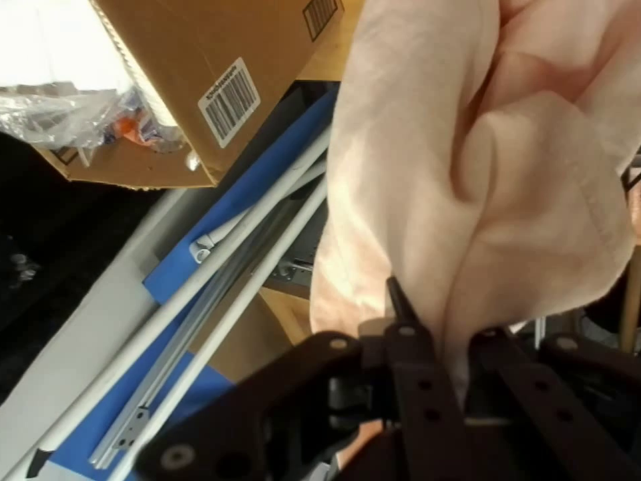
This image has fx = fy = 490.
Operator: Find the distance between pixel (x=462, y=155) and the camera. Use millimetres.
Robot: 151
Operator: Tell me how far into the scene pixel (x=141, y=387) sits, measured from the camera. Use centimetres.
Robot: 131.4
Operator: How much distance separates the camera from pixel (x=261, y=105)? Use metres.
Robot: 0.506
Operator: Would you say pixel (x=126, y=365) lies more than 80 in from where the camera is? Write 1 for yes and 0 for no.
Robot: 0
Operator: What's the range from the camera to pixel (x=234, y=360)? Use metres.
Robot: 1.436
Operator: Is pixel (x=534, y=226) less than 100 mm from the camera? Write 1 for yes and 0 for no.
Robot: 0
